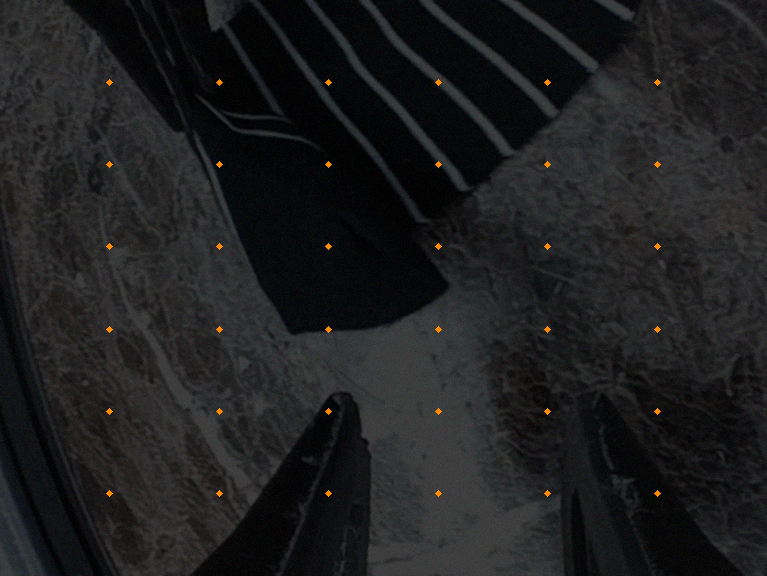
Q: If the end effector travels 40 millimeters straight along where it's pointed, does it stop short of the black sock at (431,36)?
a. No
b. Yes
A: b
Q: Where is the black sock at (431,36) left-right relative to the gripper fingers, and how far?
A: 9 millimeters left.
